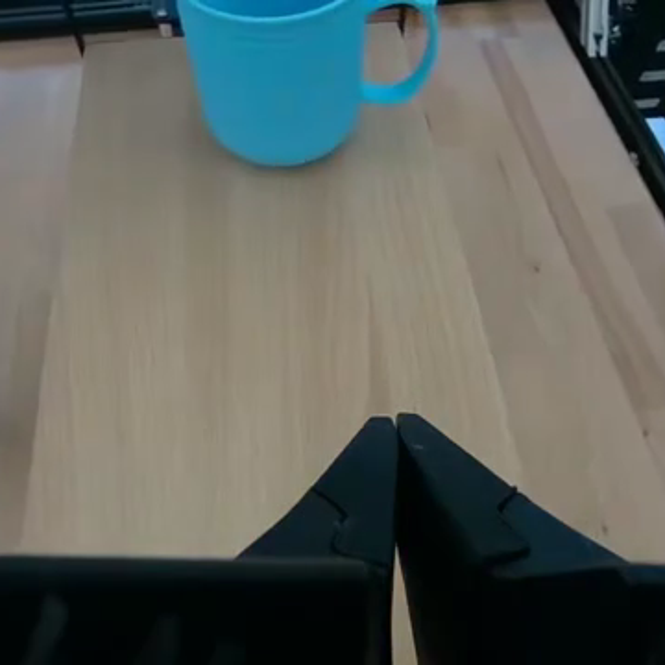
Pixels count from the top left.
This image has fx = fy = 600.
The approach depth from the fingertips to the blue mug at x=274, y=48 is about 18.6 centimetres.
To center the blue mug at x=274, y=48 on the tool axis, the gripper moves 3.9 centimetres left and 8.5 centimetres up.
